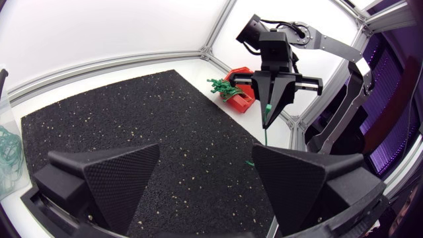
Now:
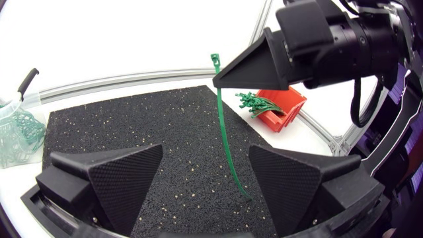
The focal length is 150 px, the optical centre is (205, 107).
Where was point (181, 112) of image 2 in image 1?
[159, 100]
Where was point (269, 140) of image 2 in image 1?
[238, 121]
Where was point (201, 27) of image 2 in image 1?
[172, 11]
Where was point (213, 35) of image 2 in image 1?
[182, 19]
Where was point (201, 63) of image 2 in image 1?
[165, 47]
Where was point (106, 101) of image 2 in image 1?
[81, 95]
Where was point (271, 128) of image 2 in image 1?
[237, 109]
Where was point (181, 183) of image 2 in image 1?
[180, 169]
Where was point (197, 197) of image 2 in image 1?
[196, 179]
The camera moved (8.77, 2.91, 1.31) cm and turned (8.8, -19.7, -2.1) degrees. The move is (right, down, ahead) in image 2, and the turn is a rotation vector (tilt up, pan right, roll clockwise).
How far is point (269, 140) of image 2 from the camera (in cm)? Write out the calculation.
In image 1: (238, 121)
Lens distortion: too large to triangulate
Estimated depth ≈ 45.6 cm
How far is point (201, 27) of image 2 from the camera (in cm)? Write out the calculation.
In image 1: (172, 11)
Lens distortion: too large to triangulate
Estimated depth ≈ 58.2 cm
